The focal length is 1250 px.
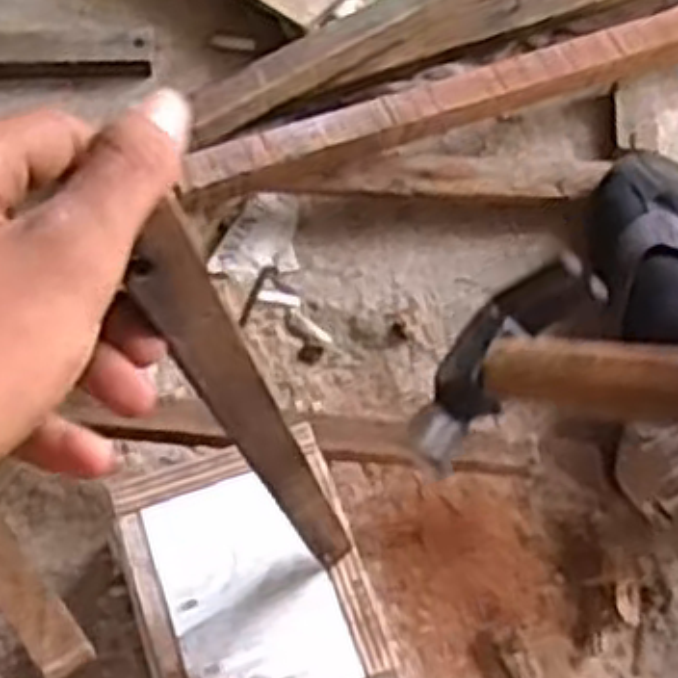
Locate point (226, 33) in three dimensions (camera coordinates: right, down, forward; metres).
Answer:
(-0.084, -0.227, 0.915)

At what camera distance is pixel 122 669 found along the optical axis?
2.488ft

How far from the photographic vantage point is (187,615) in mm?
670

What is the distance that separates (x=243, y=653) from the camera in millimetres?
669

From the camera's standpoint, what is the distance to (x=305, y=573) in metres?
0.684

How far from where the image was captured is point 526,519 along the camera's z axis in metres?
0.818

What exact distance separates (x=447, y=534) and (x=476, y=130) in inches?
11.97

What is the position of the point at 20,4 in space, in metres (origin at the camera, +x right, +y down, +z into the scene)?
(-0.232, -0.243, 0.887)

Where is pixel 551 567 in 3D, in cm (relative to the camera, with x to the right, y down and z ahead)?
(13.3, 14.2, 80.7)

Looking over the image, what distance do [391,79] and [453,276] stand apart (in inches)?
6.01

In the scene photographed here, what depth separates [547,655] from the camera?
0.781 metres

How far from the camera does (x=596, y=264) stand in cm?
81.7

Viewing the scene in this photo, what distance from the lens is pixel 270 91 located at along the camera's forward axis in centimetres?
83.3

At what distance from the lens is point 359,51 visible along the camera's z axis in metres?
0.857

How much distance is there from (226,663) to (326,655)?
0.053 meters
